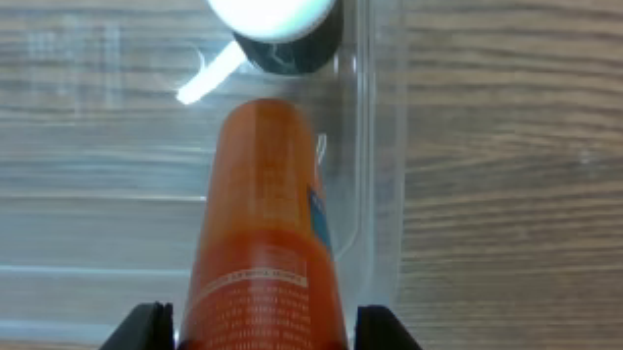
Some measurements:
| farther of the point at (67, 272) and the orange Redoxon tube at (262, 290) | the point at (67, 272) |
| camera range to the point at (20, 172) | 0.26m |
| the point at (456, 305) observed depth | 0.27m |
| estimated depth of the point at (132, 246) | 0.27m |
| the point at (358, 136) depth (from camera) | 0.25m |
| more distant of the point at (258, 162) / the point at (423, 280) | the point at (423, 280) |
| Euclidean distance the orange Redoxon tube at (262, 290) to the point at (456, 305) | 0.18m |
